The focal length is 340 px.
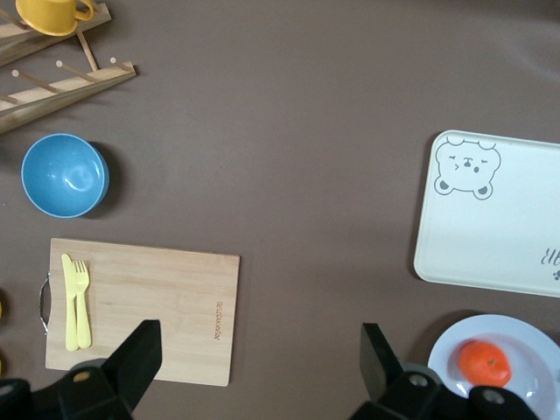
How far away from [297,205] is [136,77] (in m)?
0.35

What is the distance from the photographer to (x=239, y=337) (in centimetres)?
60.9

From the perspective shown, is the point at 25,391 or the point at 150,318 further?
the point at 150,318

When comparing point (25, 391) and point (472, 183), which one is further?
point (472, 183)

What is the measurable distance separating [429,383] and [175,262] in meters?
0.54

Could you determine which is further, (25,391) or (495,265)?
(495,265)

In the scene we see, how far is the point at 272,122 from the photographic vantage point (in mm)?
586

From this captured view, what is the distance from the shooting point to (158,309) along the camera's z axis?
59.3 cm

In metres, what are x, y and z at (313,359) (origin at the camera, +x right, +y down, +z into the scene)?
(0.056, 0.264, 0.613)

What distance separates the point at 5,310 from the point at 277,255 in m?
0.50

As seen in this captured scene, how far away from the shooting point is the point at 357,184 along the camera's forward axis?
23.37 inches

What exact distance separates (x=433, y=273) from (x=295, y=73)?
0.43 metres

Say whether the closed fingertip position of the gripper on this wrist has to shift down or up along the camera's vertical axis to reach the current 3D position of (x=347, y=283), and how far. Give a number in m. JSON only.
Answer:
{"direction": "down", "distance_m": 0.061}

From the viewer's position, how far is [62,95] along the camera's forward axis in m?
0.55

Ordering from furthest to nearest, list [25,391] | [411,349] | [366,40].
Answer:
1. [411,349]
2. [366,40]
3. [25,391]

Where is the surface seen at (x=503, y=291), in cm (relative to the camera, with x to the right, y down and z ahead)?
(40.0, 14.1, 60.9)

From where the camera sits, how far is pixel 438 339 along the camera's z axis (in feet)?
1.98

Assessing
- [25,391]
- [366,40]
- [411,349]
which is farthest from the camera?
[411,349]

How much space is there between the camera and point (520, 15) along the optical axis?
0.57 m

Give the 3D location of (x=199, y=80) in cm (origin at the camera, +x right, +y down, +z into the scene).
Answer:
(-14.4, -23.0, 58.0)

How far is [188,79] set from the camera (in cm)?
58.0

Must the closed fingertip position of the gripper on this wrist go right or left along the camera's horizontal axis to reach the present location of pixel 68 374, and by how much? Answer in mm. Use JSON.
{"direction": "left", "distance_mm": 58}

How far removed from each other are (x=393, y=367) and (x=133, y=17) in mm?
666

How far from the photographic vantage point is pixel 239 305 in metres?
0.61

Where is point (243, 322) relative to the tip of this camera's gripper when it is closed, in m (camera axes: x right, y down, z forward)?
(-0.060, 0.133, 0.444)

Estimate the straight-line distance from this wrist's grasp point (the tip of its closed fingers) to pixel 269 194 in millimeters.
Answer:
440

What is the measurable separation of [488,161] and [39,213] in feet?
2.61
